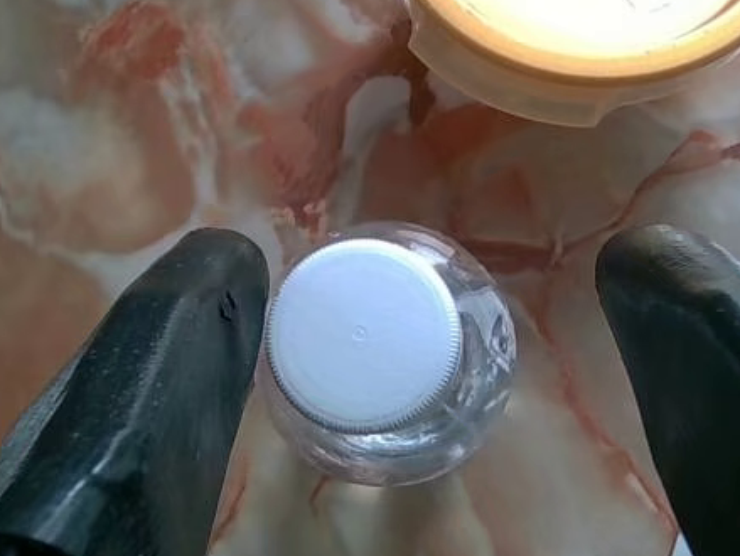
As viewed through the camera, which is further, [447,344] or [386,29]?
[386,29]

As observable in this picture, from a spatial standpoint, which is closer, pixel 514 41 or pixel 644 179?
pixel 514 41

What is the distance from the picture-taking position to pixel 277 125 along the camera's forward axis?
0.258 metres

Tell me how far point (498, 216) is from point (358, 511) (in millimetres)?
112

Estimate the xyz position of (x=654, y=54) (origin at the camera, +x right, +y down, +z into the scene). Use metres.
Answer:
(0.080, -0.063, 0.185)

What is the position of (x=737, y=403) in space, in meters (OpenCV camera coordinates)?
(0.036, 0.012, 0.066)

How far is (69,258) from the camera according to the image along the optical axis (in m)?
0.261

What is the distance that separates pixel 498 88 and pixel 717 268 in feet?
0.430

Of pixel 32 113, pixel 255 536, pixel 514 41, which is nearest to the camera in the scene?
pixel 514 41

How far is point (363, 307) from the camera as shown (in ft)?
0.345

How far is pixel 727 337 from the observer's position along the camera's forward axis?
6.8 cm

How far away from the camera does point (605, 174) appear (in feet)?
0.790

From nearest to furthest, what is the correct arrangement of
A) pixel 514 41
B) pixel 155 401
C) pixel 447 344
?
pixel 155 401
pixel 447 344
pixel 514 41

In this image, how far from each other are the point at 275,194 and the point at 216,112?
0.137ft

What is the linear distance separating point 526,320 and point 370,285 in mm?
142

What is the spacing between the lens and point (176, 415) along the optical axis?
66 millimetres

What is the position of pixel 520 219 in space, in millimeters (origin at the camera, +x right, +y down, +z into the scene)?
(54, -21, 241)

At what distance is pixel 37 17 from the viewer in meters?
0.277

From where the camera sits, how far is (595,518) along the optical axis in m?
0.224

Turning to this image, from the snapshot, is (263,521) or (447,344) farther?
(263,521)

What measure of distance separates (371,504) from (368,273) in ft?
0.484

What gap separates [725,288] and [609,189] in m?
0.176

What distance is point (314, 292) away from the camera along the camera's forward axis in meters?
0.107
